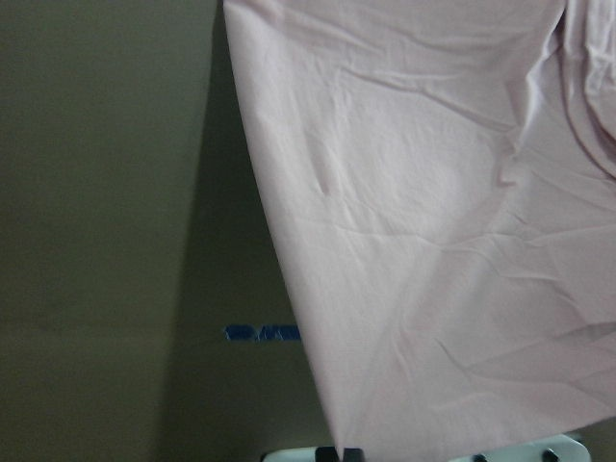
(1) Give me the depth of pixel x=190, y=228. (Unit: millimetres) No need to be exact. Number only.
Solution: 280
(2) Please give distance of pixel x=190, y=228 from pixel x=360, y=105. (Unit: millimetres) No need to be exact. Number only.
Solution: 139
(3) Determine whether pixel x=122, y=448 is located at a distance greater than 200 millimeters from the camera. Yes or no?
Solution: Yes.
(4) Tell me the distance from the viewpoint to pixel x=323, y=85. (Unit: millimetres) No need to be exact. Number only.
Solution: 299
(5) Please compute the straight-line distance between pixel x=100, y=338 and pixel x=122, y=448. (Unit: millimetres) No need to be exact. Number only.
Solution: 70
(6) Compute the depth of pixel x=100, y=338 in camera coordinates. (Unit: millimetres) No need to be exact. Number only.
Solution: 270
